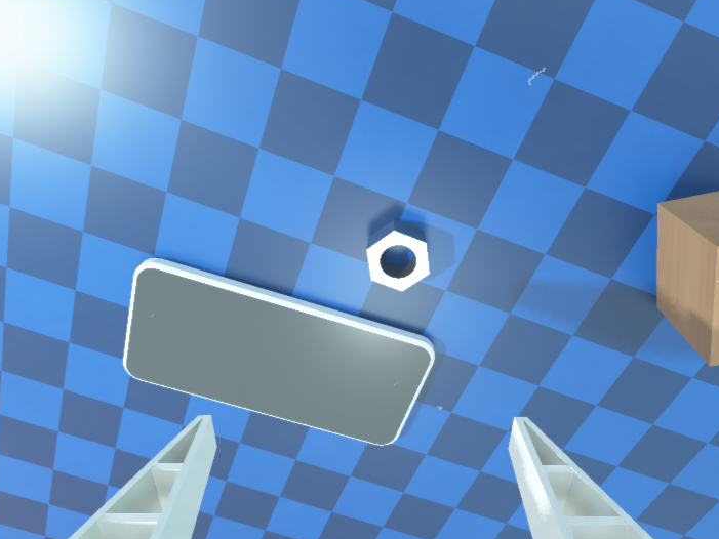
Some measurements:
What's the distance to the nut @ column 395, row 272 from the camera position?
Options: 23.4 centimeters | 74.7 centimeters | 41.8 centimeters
23.4 centimeters
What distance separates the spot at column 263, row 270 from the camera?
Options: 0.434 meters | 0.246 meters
0.246 meters
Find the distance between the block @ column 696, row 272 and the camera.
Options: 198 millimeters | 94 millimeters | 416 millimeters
198 millimeters
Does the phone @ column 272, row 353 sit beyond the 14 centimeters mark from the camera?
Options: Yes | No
Yes
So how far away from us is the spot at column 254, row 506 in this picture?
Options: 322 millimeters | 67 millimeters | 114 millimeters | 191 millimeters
322 millimeters
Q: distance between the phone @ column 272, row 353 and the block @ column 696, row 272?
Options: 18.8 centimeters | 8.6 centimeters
18.8 centimeters
